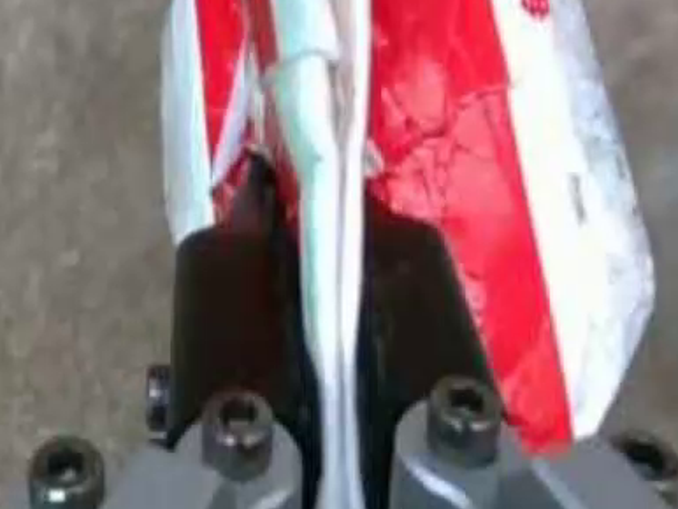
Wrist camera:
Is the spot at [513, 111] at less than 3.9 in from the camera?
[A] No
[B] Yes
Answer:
[A]
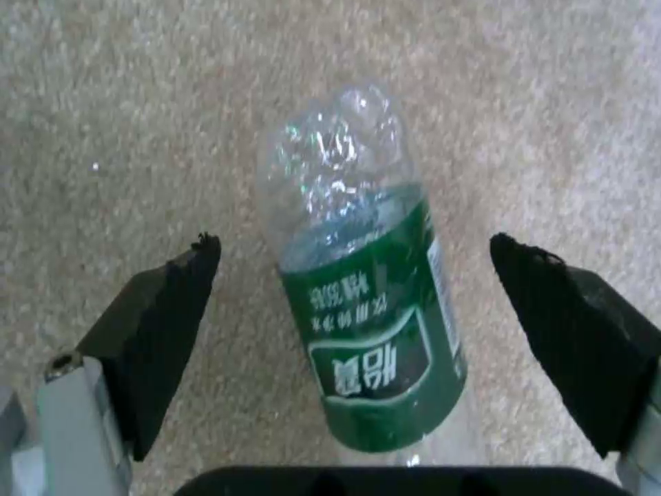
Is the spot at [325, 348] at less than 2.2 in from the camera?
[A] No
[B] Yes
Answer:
[A]
